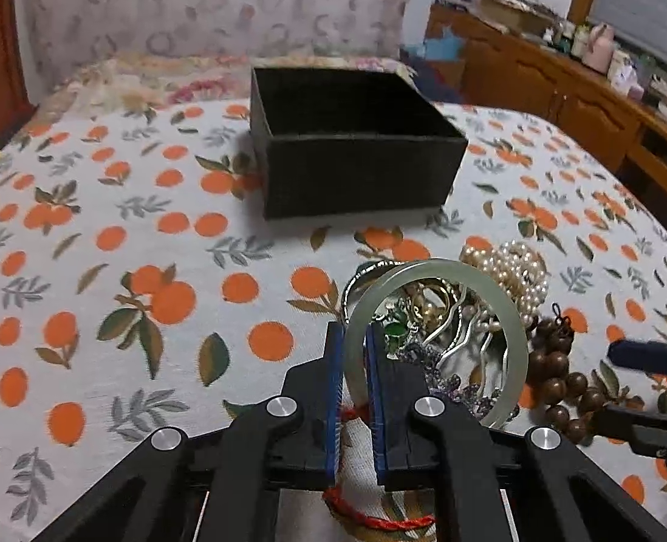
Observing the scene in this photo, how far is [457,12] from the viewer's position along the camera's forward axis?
1682 millimetres

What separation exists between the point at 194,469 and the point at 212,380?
90mm

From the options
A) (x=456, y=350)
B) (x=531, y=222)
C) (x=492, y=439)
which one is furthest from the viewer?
(x=531, y=222)

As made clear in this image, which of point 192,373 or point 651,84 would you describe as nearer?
point 192,373

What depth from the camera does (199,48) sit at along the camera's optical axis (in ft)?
5.561

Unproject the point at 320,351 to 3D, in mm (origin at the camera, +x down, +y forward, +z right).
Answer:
(38, 174, -6)

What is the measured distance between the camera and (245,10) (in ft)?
5.282

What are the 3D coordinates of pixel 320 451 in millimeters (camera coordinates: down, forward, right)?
(38, 73, -3)

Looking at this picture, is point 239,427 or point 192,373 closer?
point 239,427

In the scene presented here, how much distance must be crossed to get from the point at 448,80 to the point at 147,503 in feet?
6.912

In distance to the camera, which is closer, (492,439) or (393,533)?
(492,439)

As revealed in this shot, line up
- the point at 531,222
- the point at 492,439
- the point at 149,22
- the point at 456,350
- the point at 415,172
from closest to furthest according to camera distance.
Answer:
the point at 492,439, the point at 456,350, the point at 415,172, the point at 531,222, the point at 149,22

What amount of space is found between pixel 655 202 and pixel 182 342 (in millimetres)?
1679

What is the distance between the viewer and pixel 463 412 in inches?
3.06

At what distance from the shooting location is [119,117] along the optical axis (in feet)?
0.987

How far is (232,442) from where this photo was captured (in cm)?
7.0

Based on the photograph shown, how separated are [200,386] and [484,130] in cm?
38.0

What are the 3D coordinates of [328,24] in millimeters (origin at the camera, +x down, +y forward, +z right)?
(-1398, 1794, -48)

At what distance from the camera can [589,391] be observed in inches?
6.24

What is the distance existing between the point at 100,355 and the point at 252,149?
196 millimetres

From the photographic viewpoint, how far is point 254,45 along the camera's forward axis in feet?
5.868

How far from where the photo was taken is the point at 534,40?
1.347 metres

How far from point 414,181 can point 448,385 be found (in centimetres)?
13.1
